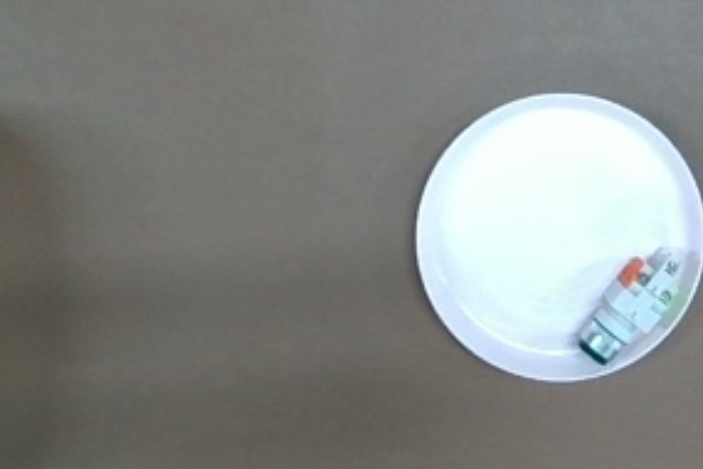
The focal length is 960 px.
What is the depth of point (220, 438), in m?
0.645
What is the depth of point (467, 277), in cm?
62.5
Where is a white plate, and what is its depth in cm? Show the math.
Location: (558, 188)
Edge pixels: (561, 95), (561, 381)
Size in the image = 381 - 95 = 286 px
Actual size ≈ 18.5 cm
Depth = focal length · actual size / size in the image = 960 · 18.5 / 286 = 62.1 cm
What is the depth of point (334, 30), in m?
0.618
